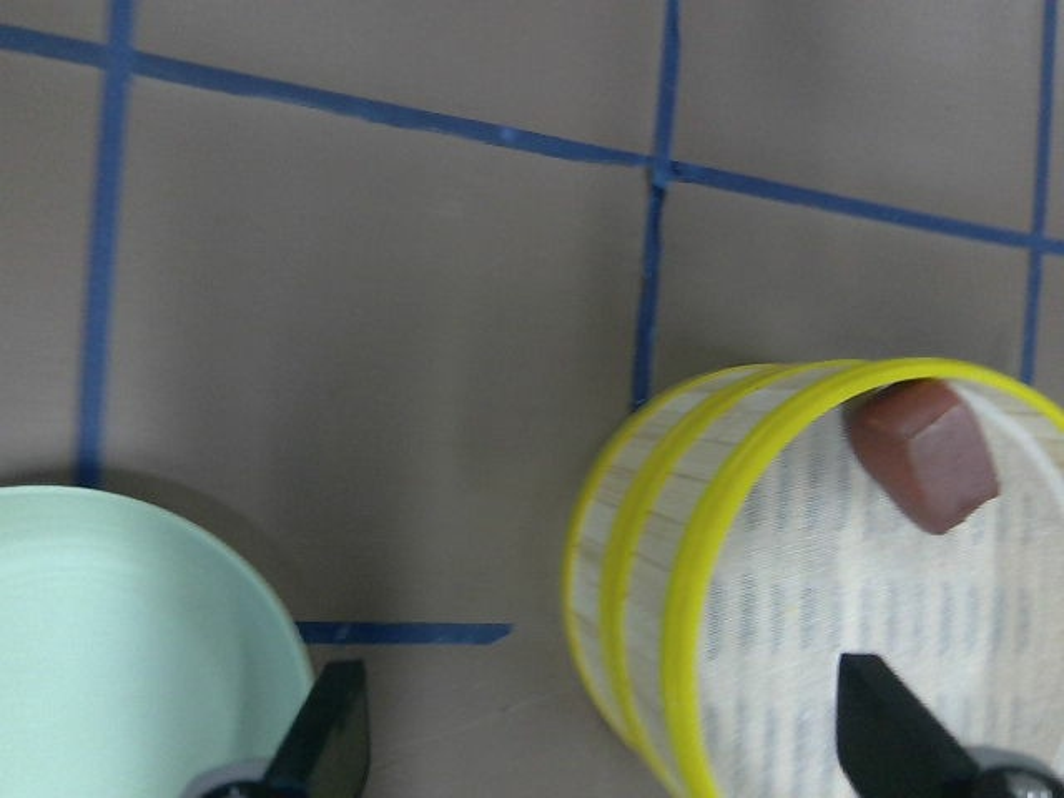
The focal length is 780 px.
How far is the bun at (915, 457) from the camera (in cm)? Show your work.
Actual size ≈ 4.7 cm
Endpoints: (880, 484), (971, 414)
Apparent size = sqrt((971 - 880)^2 + (484 - 414)^2) = 115 px
Distance = focal length * actual size / apparent size = 780 * 4.7 / 115 = 31.9 cm
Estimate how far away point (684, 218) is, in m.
0.387
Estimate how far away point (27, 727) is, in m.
0.313
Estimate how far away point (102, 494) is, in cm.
30.4
